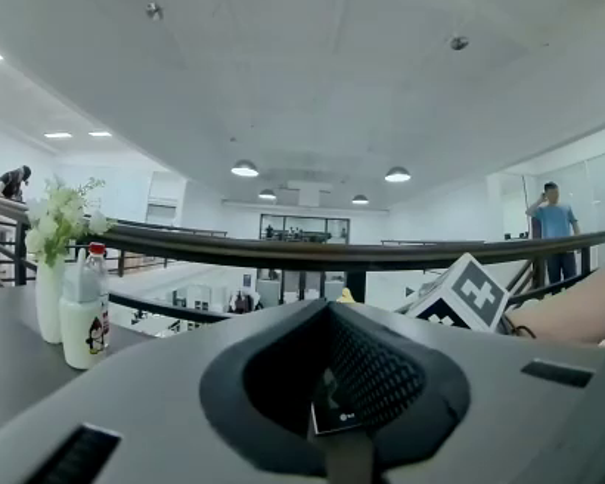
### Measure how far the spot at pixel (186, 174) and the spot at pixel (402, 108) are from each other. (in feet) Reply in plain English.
About 14.8 ft apart.

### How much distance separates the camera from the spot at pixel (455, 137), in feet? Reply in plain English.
The camera is 10.4 ft from the spot at pixel (455, 137).

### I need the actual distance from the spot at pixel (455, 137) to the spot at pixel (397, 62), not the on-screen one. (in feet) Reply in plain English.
~6.2 ft

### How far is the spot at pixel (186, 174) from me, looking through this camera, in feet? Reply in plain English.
14.1 ft or so.

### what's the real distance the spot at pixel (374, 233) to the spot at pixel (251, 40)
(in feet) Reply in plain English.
Close to 20.1 ft.

